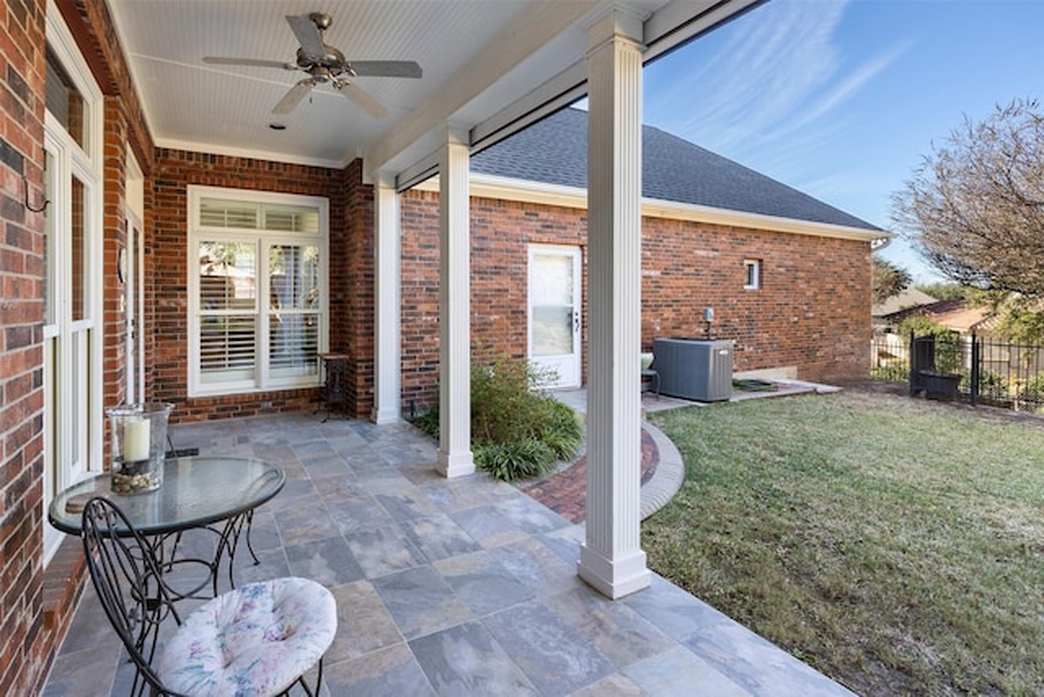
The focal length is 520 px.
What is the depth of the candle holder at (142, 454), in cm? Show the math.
Opposite edges: (138, 404), (138, 493)
True size ≈ 31.7 cm
Apparent size = 493 − 404 = 89 px
Depth = focal length × true size / apparent size = 520 × 31.7 / 89 = 185.2 cm
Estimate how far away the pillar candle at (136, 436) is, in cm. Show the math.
Opposite edges: (137, 417), (136, 461)
True size ≈ 15.9 cm
Apparent size = √((137 − 136)² + (461 − 417)²) = 44 px
Depth = focal length × true size / apparent size = 520 × 15.9 / 44 = 187.9 cm
